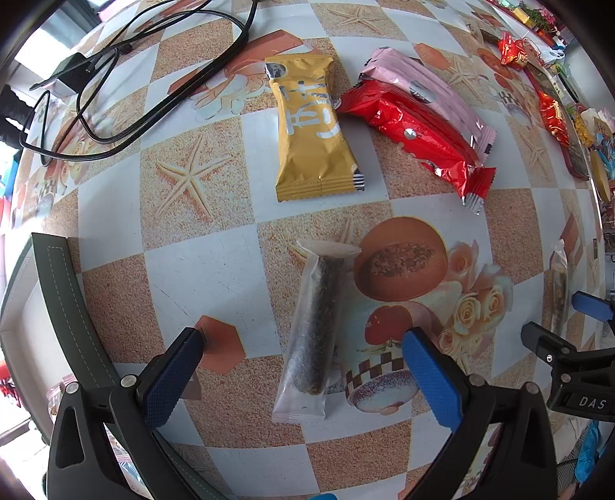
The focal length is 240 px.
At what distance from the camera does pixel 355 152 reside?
0.355 feet

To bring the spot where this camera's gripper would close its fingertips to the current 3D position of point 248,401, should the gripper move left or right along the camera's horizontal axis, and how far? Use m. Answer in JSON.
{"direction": "left", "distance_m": 0.029}

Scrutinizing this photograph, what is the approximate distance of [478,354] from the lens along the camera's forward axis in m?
0.109

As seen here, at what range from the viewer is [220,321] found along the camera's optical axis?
0.356ft

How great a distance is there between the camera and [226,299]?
108mm

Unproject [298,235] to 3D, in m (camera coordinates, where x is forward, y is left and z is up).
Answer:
(0.108, 0.002, 0.012)

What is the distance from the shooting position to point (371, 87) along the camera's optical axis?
9.8 cm

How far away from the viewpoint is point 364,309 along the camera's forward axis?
10.9 centimetres

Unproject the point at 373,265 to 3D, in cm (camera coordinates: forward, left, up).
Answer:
(10.9, -3.3, -0.2)

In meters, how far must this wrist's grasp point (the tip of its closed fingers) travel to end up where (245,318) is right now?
0.036

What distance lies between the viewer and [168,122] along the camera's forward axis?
0.107 metres

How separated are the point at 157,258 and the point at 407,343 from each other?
13.3cm

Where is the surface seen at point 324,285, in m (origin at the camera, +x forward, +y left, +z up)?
(0.095, -0.009, -0.009)

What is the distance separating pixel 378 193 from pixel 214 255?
0.085m

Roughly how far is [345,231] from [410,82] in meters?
0.096

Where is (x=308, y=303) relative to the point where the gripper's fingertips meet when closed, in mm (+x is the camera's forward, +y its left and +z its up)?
(-33, -2, 17)

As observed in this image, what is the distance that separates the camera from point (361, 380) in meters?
0.109

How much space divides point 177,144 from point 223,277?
79 millimetres

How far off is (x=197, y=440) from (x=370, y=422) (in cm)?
10.8

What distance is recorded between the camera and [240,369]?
109 mm

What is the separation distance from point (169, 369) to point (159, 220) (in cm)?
7.5

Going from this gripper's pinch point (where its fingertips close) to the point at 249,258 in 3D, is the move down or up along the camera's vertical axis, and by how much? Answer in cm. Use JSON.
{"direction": "up", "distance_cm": 3.6}
